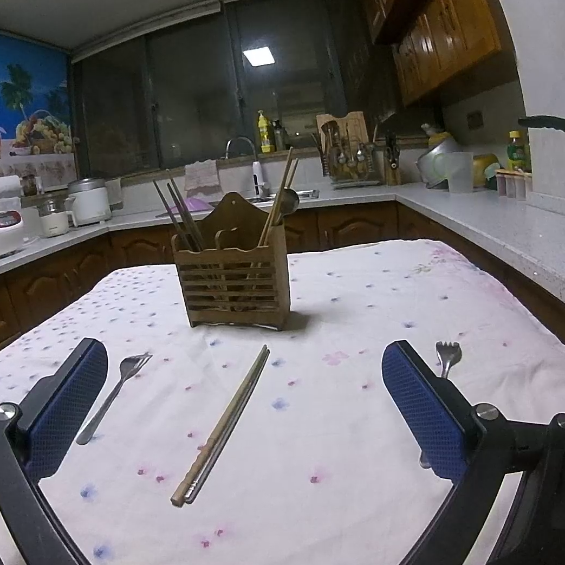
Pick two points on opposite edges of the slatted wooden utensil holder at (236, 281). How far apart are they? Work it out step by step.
True size ≈ 19.2 cm
Edge pixels: (229, 193), (232, 324)
Size in the image = √((232 - 229)² + (324 - 193)²) = 131 px
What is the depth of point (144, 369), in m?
0.377
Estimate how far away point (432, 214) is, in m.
0.849
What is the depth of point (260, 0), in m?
1.899
